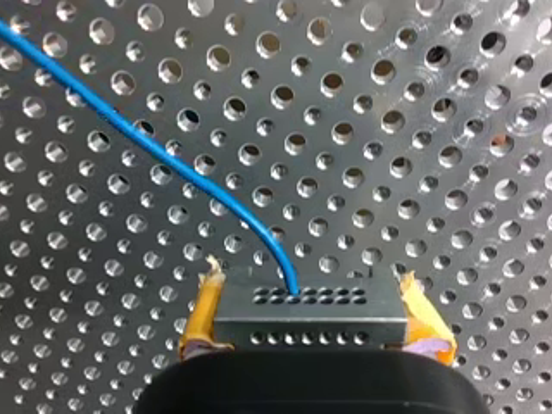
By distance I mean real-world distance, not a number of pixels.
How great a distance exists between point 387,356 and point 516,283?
179mm

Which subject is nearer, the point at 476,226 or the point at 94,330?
the point at 476,226

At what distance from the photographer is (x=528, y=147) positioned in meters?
0.206

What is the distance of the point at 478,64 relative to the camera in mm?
194

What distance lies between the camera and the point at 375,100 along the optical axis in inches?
8.01

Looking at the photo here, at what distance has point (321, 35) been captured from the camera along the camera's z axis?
0.642ft

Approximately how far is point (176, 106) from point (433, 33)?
0.103 m

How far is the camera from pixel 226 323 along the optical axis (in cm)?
11.0

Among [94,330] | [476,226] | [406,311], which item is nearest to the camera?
[406,311]

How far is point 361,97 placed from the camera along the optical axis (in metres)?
0.207

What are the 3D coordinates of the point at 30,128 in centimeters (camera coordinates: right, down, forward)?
(-10.2, -3.3, 22.3)

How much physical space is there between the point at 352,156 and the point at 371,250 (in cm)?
4.9

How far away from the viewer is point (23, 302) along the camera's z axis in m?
0.266

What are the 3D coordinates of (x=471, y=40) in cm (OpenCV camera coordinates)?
(7.2, -6.1, 19.0)

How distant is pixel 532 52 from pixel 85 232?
0.662ft

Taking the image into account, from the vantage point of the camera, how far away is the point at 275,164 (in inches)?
8.65

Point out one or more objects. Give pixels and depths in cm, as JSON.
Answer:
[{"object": "boxy perforated connector", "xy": [311, 309], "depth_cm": 11.1}]

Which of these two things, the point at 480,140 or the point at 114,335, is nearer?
the point at 480,140
